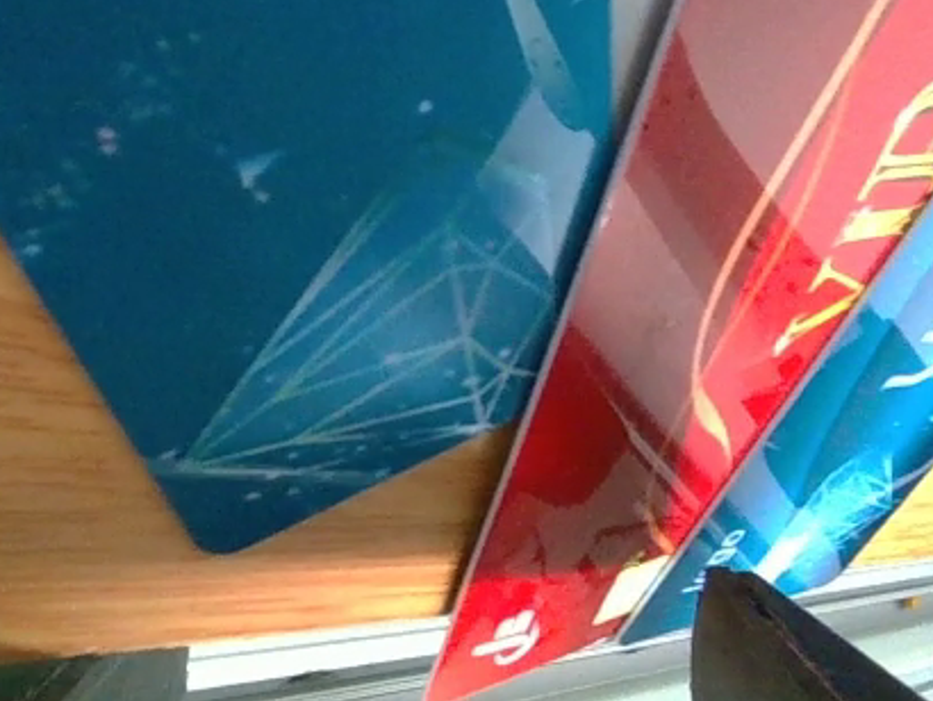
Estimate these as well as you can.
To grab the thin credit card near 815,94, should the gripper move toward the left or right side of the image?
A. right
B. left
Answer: A. right
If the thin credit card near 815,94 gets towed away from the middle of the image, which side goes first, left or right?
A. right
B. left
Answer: A. right
